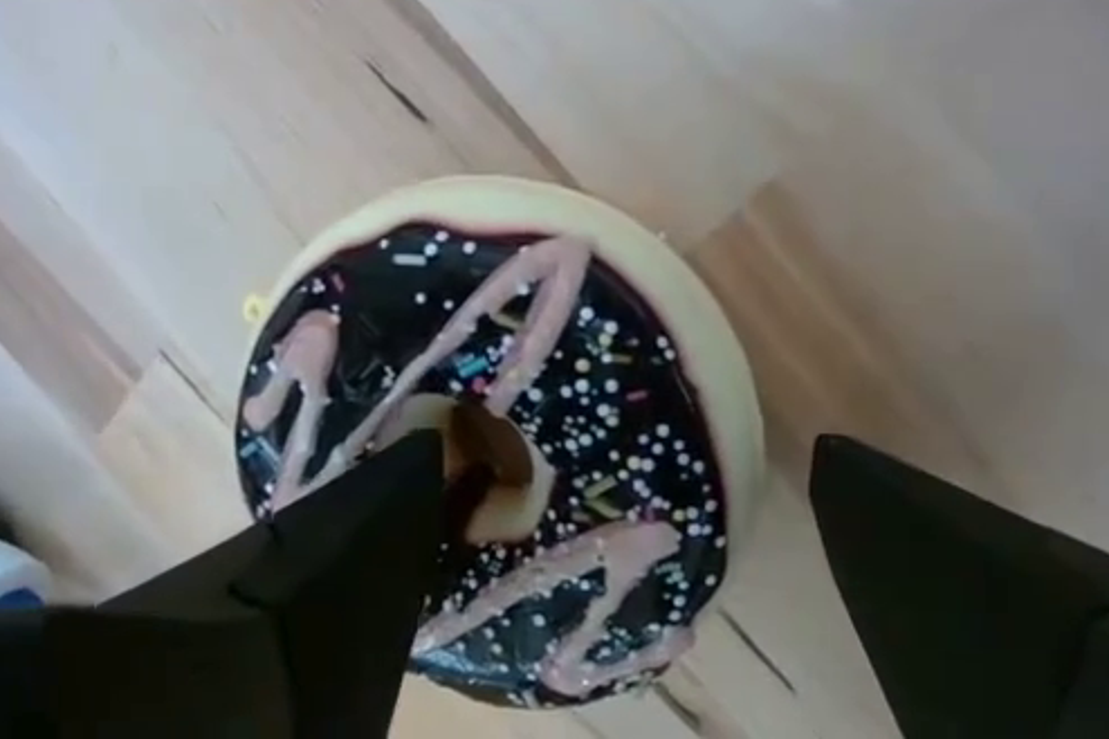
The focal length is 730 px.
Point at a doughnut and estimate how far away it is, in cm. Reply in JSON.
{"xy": [488, 315], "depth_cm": 9.0}
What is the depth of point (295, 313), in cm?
10.0
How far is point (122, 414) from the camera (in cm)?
16.4
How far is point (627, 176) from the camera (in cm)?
11.0
